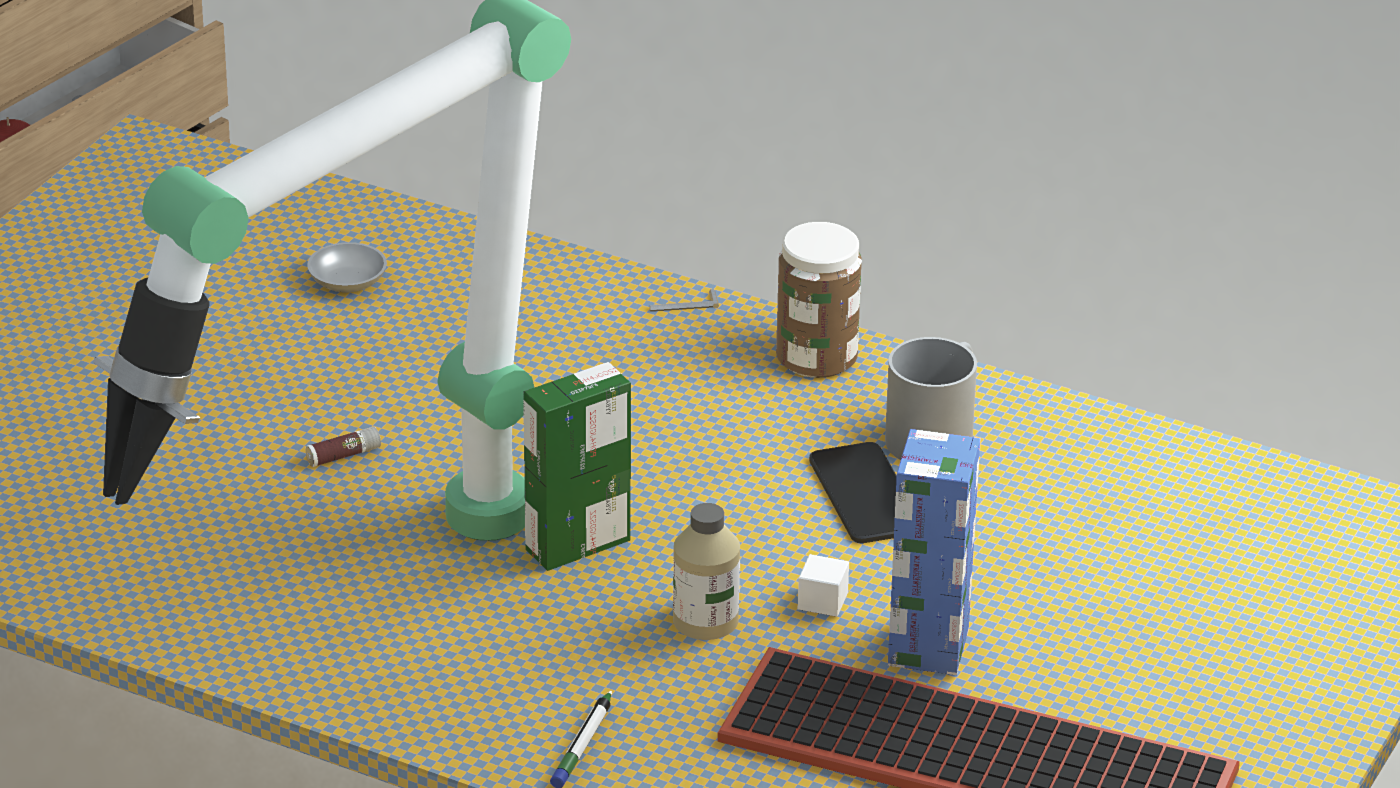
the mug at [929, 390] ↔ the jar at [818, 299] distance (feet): 0.6
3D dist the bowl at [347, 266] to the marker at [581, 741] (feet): 2.6
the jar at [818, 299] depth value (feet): 13.6
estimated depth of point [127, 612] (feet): 12.7
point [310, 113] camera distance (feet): 19.2
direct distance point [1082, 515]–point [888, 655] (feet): 1.0
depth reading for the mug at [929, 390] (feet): 13.2
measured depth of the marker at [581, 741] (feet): 12.2
